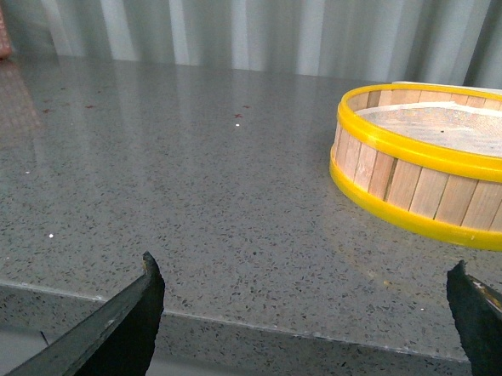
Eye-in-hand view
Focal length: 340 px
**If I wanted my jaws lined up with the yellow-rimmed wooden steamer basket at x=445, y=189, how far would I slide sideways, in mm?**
108 mm right.

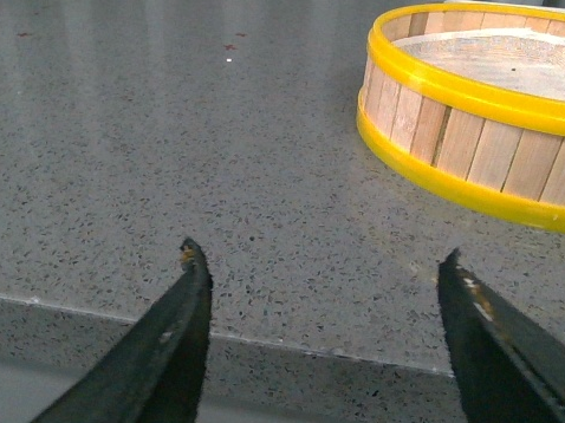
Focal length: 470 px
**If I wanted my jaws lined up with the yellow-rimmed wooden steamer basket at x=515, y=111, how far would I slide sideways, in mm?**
102 mm right.

